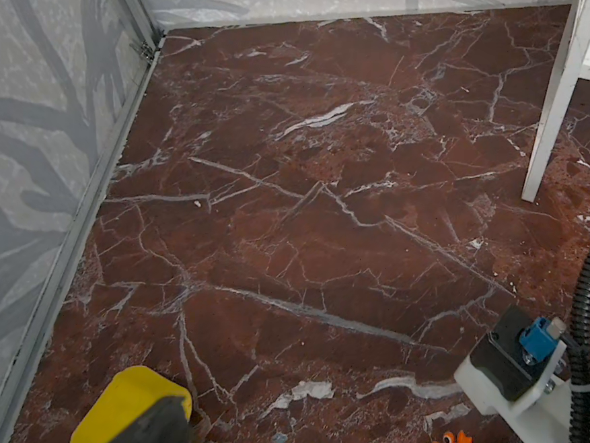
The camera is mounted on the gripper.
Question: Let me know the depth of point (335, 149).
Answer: Maybe 50 cm.

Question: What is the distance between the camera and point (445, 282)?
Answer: Looks like 39 cm.

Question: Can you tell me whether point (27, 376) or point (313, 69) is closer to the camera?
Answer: Point (27, 376) is closer to the camera.

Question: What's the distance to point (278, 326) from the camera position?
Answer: That's 41 cm.

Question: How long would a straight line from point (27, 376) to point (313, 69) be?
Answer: Close to 40 cm.

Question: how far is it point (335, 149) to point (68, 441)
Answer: About 32 cm.

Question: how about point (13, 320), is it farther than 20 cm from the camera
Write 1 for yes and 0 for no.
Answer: 1

